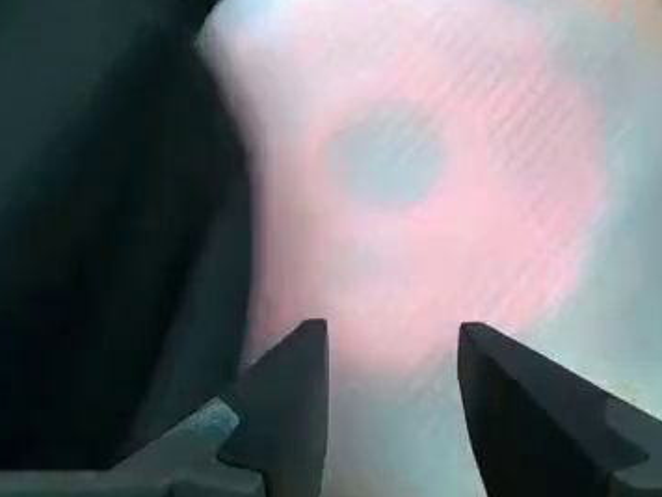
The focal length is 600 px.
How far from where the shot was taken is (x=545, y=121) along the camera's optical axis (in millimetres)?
183

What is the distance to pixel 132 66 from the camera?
5.59 inches

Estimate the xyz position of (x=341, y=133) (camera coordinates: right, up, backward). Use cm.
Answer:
(0.3, 3.4, -18.0)

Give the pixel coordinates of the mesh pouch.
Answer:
(488,183)

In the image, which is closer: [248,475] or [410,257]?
[248,475]

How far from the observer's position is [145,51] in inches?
5.68

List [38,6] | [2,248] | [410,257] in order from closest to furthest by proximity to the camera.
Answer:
[2,248] < [38,6] < [410,257]

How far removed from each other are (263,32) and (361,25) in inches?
1.20

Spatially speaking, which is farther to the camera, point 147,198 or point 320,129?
point 320,129

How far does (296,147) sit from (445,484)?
105 millimetres

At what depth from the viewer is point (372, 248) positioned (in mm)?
175

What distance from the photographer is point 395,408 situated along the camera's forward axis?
0.17m

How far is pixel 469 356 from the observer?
0.10 meters

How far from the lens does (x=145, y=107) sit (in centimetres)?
14.4

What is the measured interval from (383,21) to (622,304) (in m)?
0.11

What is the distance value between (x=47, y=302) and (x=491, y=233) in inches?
4.70

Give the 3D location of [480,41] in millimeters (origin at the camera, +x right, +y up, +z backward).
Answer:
(47, 64, -185)

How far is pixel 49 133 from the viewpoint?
131mm
